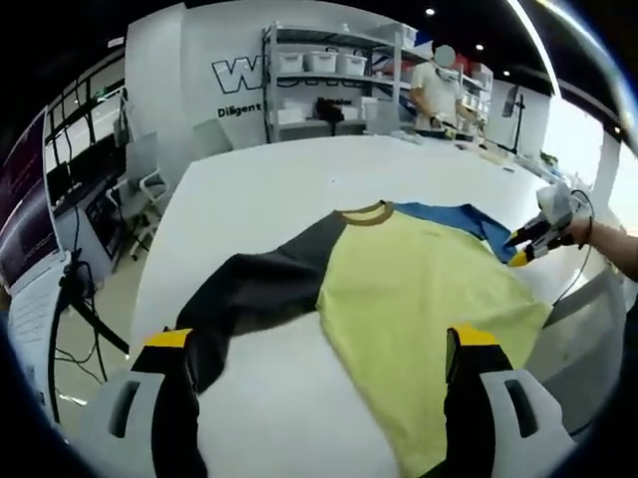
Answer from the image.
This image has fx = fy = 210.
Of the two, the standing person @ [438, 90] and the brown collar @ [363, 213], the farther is the standing person.
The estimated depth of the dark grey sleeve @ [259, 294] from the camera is 26.1 cm.
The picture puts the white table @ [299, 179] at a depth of 57.8 cm.
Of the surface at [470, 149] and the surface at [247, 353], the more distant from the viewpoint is the surface at [470, 149].
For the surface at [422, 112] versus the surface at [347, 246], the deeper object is the surface at [422, 112].
